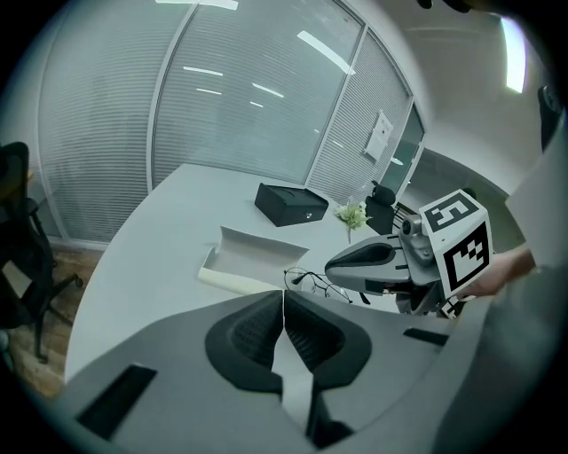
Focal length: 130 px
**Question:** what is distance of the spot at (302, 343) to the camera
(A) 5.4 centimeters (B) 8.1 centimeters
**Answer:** (B) 8.1 centimeters

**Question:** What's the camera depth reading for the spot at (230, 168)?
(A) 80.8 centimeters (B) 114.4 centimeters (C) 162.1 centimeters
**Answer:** (A) 80.8 centimeters

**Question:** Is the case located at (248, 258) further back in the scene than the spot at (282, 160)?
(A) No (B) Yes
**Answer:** (A) No

